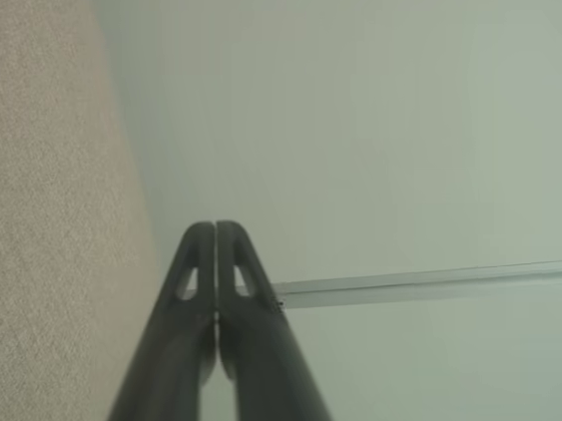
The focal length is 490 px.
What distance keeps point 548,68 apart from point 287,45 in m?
0.35

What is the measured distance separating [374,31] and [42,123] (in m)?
0.53

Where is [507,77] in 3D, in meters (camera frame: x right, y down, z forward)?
(0.308, -0.183, 0.700)

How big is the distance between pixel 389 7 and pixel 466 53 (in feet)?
0.40

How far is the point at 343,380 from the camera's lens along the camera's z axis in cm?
104.4

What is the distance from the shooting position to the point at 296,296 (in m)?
0.93

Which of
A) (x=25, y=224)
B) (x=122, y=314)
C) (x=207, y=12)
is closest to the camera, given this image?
(x=25, y=224)

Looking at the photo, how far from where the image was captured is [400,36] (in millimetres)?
682

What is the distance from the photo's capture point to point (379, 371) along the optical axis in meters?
1.02

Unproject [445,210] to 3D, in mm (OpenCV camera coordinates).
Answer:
(260, -1, 813)

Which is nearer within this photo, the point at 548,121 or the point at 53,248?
the point at 53,248

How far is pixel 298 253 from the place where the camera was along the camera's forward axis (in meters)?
0.89

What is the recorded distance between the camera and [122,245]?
15.70 inches

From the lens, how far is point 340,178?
806 mm

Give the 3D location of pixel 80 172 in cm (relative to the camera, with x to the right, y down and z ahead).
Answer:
(-13.8, -2.6, 32.4)

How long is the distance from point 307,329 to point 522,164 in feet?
1.56

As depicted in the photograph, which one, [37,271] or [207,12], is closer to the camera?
[37,271]

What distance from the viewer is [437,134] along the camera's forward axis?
2.455 feet

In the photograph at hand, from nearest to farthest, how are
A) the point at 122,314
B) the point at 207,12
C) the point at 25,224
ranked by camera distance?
the point at 25,224 → the point at 122,314 → the point at 207,12

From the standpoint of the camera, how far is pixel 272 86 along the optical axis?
0.73 meters

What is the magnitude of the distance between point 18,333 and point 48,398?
1.89 inches

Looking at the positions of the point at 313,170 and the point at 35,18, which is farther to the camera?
the point at 313,170

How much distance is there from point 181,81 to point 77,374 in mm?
535
